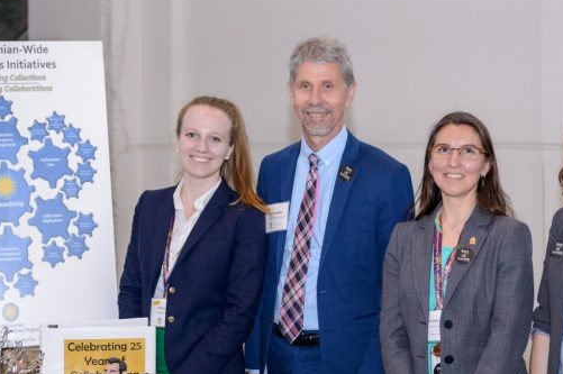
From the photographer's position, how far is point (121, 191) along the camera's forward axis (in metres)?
6.45

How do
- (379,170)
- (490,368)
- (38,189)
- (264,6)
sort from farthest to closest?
(264,6) > (38,189) > (379,170) > (490,368)

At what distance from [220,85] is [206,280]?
12.0 ft

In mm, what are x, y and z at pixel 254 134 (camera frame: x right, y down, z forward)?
(-183, -358, 6201)

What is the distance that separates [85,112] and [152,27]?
2627 millimetres

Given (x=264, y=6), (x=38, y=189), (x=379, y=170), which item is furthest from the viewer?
(x=264, y=6)

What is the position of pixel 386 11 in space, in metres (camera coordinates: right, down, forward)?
(0.64, -1.08, 5.62)

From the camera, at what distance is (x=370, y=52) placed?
5681mm

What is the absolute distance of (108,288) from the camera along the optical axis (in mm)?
3948

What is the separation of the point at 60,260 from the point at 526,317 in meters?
2.10

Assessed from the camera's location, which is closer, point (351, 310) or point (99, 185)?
point (351, 310)

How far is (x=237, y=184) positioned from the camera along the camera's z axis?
298 cm

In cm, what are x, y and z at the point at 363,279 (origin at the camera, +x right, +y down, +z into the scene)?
(26, 29, 287)

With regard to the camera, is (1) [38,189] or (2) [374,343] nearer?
(2) [374,343]

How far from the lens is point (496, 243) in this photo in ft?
8.41

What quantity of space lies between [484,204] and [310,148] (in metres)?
0.62

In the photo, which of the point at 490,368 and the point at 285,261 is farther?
the point at 285,261

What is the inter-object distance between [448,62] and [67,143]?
250cm

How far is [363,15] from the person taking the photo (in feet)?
18.7

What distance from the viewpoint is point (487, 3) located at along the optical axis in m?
5.25

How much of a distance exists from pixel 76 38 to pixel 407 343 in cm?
437

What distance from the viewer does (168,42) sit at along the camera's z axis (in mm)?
6427

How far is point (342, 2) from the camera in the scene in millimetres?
5785
